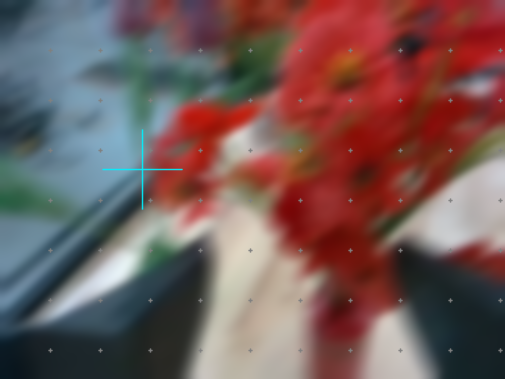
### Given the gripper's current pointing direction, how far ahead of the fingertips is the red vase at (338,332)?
10.7 cm

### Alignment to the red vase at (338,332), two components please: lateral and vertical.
right by 3.9 cm / down by 12.9 cm

